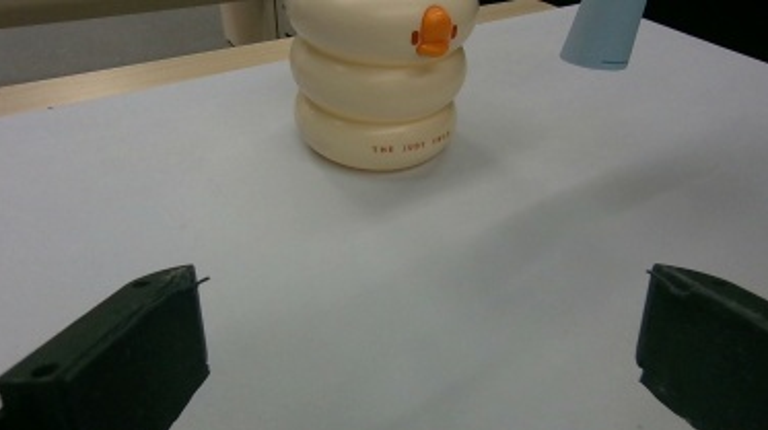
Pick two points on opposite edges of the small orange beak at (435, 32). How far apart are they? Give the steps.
Physical size ~ 1.6 cm
Endpoints: (420, 27), (451, 38)
Size in pixels = sqrt((451 - 420)**2 + (38 - 27)**2) = 33 px
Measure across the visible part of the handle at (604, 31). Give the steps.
Physical size ~ 2.9 cm
Endpoints: (573, 22), (634, 40)
Size in pixels = sqrt((634 - 573)**2 + (40 - 22)**2) = 64 px
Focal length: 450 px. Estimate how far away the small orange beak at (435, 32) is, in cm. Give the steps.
Depth = focal length * physical size / size in pixels = 450 * 1.6 / 33 = 21.8 cm
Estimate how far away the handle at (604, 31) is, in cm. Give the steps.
Depth = focal length * physical size / size in pixels = 450 * 2.9 / 64 = 20.4 cm
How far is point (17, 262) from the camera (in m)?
0.21
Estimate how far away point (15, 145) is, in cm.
27.1
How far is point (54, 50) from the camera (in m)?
1.79
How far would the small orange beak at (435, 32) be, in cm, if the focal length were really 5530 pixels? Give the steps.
Depth = focal length * physical size / size in pixels = 5530 * 1.6 / 33 = 268.1 cm
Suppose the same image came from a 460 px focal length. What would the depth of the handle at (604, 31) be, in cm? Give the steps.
Depth = focal length * physical size / size in pixels = 460 * 2.9 / 64 = 20.8 cm
